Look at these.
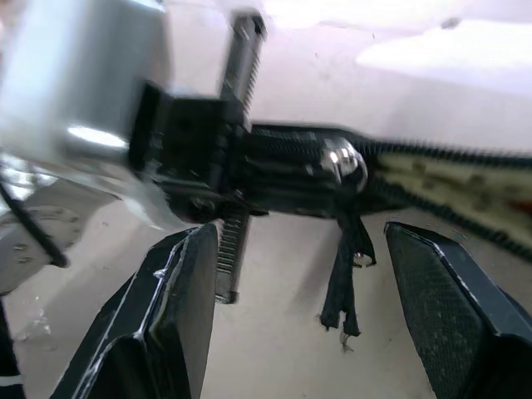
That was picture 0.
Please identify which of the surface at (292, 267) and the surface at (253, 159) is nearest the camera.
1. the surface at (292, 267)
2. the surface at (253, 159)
2.
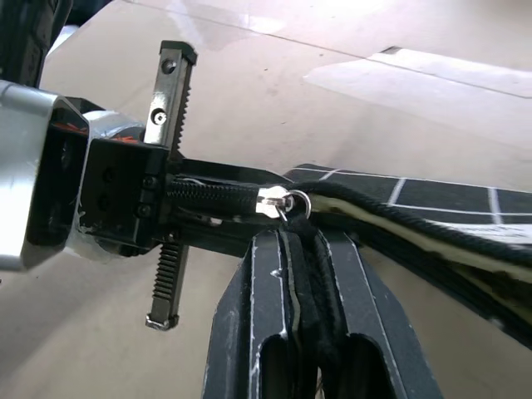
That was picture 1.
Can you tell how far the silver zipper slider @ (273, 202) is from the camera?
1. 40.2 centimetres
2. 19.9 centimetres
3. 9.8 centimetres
3.
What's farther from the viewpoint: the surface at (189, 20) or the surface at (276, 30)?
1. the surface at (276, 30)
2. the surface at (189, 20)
2.
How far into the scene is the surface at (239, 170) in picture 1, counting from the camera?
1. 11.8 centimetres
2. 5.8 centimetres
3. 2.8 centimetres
1.
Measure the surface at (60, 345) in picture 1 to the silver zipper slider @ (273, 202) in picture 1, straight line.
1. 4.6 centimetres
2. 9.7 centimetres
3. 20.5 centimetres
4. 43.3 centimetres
3.
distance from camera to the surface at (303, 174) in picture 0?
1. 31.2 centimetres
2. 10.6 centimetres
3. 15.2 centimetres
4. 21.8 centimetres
2.
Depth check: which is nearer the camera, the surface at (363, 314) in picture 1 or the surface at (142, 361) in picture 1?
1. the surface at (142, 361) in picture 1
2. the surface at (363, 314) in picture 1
2.
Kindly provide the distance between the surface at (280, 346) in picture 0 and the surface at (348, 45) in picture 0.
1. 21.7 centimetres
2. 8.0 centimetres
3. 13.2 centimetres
1.
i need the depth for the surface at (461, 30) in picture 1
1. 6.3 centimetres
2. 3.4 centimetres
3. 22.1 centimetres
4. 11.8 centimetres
3.
